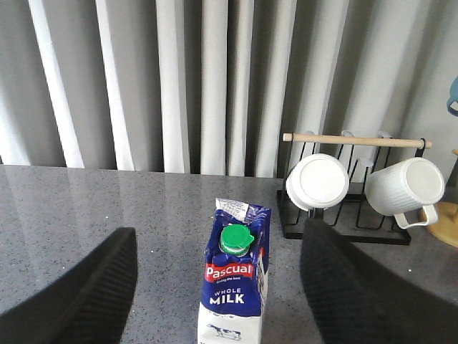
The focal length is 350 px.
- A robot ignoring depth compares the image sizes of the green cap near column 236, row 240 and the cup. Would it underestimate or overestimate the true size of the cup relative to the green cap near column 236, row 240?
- underestimate
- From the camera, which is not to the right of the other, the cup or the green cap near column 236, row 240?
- the green cap
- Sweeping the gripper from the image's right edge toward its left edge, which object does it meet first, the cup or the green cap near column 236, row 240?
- the cup
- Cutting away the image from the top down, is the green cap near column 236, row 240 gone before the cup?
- no
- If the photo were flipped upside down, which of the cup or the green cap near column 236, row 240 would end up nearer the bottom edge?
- the cup
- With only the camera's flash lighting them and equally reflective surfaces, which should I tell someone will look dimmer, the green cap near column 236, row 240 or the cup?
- the cup
